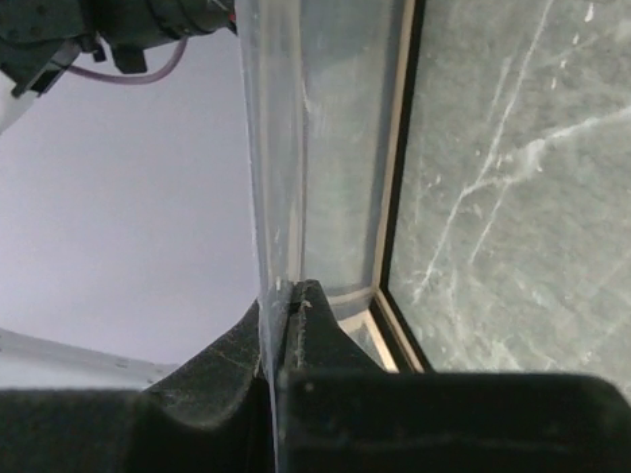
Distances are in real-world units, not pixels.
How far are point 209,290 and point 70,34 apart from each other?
0.432m

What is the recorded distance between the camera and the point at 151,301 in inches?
29.24

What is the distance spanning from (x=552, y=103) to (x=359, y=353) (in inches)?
7.02

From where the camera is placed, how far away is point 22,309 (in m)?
0.700

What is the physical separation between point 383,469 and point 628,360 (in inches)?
8.01

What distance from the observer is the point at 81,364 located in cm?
45.0

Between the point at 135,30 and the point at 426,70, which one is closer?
the point at 426,70

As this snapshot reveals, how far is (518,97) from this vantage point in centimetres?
25.2

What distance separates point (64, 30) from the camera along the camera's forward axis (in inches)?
14.69

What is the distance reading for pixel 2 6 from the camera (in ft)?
1.201

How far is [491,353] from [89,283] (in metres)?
0.545

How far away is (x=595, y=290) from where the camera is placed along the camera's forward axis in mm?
216

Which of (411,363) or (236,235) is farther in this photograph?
(236,235)

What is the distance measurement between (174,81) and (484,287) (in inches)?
16.81

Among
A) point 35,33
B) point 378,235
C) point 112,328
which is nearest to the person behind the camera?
point 35,33

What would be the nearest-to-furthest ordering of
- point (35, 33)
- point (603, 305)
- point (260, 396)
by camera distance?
point (260, 396), point (603, 305), point (35, 33)

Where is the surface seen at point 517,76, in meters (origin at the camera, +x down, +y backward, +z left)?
(-0.070, -0.252, -0.088)

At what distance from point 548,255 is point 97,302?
606 millimetres

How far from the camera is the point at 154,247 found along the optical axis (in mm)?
703

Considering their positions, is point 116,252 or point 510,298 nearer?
point 510,298

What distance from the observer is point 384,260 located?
0.440 m

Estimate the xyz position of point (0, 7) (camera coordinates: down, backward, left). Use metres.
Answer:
(-0.146, -0.366, 0.200)

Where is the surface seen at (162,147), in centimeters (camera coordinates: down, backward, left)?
(-9.8, -63.8, 16.7)
